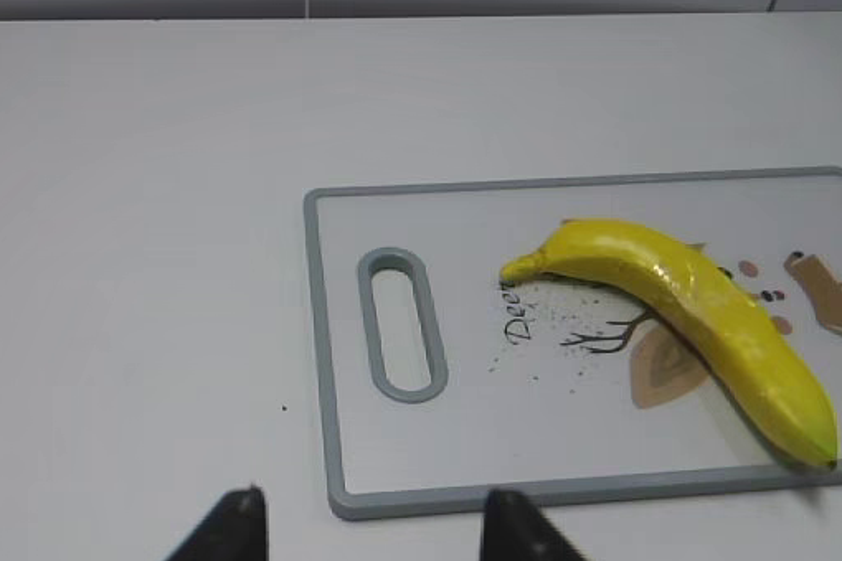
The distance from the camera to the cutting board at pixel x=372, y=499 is 38.1cm.
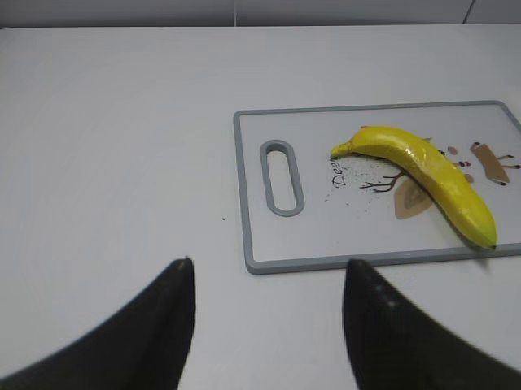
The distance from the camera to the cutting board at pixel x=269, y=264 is 37.9cm.
